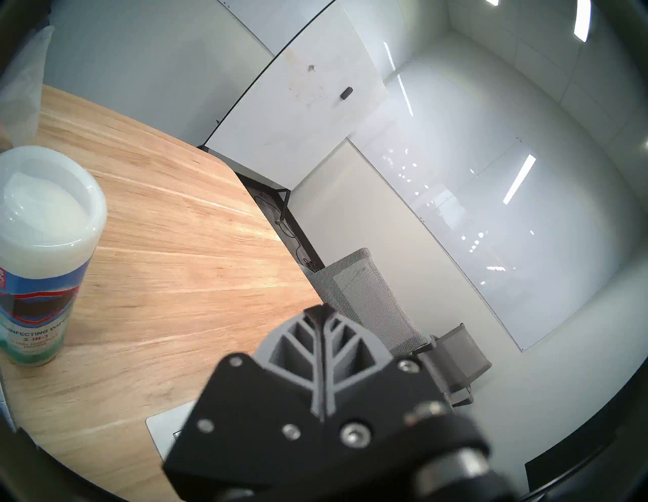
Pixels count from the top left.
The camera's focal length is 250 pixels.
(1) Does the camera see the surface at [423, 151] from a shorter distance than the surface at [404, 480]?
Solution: no
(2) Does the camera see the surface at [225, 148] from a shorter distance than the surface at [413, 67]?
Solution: yes
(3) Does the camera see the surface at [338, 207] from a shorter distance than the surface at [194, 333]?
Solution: no
